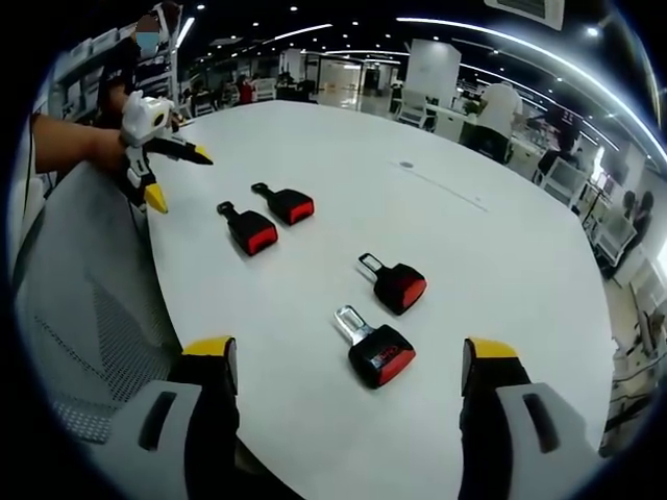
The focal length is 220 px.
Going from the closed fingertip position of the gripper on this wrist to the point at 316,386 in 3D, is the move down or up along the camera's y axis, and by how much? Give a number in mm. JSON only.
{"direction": "down", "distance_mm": 67}

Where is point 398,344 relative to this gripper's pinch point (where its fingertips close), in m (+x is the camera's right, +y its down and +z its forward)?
(0.051, 0.027, 0.065)

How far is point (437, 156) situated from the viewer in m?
0.783

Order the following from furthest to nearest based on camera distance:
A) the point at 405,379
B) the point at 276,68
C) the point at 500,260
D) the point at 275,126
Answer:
the point at 276,68 > the point at 275,126 > the point at 500,260 > the point at 405,379

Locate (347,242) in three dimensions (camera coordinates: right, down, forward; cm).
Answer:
(1.1, -1.2, 33.5)

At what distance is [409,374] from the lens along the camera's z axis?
0.194 meters

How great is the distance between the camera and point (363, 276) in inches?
11.32

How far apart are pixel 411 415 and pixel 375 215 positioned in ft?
1.068

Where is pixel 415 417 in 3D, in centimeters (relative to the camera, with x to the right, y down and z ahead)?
(7.2, 16.0, 15.9)

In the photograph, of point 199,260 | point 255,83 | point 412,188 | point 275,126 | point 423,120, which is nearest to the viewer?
point 199,260

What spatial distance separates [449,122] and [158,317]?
3.882 m

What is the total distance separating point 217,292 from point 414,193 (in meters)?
0.451

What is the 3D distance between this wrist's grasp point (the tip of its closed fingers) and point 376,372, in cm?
7.1

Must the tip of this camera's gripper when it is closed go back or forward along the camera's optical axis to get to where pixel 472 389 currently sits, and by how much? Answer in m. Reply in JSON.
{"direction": "back", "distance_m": 0.051}

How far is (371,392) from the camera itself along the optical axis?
0.179m

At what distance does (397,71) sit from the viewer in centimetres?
398.1

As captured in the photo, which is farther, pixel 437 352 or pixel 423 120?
pixel 423 120

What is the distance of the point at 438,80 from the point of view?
11.029 feet

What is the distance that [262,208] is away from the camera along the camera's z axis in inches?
15.07

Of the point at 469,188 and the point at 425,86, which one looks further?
the point at 425,86

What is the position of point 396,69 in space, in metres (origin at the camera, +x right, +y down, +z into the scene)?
(1.386, -4.454, 3.974)

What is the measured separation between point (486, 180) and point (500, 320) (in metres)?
0.658

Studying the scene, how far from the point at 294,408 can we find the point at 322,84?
6376 millimetres

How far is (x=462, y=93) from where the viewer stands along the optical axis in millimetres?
3371

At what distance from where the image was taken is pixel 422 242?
0.353 meters

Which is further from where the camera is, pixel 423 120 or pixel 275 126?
pixel 423 120

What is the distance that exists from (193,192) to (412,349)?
0.520 metres
